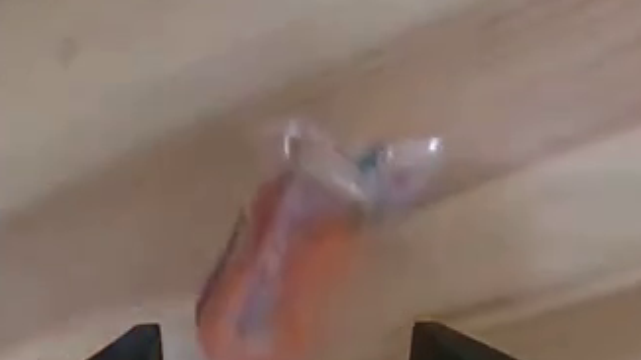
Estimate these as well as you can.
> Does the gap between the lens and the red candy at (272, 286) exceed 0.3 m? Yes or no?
no
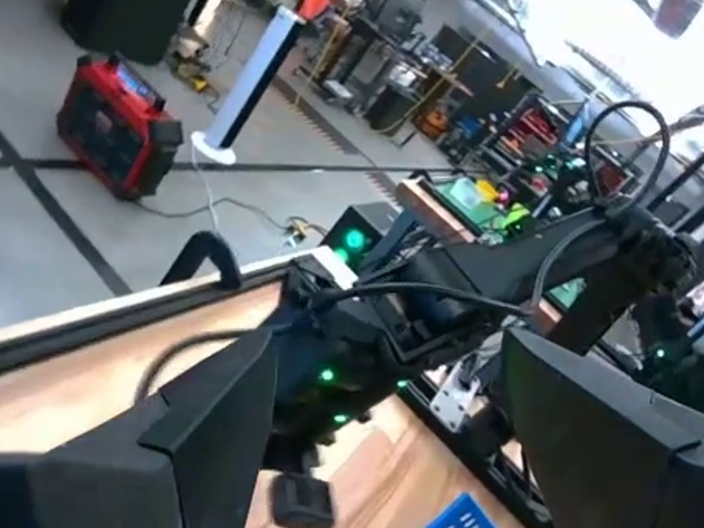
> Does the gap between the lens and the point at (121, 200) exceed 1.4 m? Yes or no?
yes
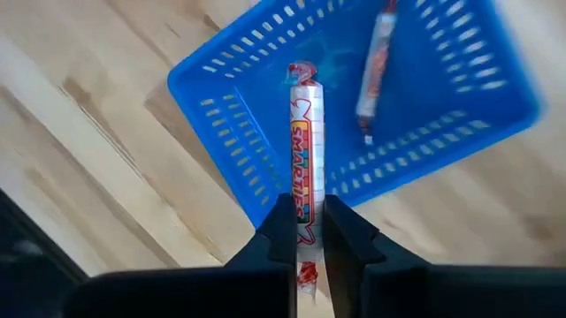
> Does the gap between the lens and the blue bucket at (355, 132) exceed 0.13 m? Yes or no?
yes
